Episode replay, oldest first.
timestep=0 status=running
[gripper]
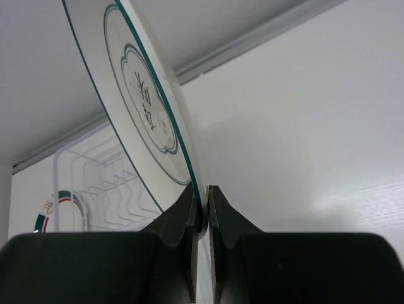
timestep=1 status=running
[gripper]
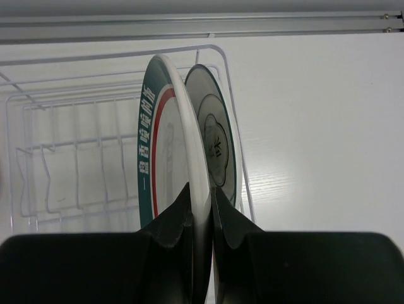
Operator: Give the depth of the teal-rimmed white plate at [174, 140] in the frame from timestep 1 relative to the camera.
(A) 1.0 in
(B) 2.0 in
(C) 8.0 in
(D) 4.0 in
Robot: C
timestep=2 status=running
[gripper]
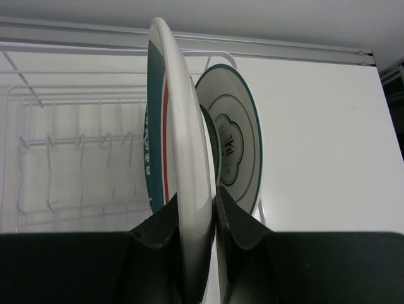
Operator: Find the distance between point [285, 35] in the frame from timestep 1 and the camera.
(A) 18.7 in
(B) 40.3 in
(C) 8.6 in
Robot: A
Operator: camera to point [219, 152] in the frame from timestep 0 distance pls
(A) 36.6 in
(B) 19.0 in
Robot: B
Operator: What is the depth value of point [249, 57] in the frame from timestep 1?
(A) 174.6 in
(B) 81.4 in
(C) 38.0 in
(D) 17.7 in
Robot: D
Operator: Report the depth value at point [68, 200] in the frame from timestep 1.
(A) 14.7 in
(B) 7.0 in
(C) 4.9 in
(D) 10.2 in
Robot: A
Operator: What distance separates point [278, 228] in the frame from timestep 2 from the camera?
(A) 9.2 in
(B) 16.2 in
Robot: B
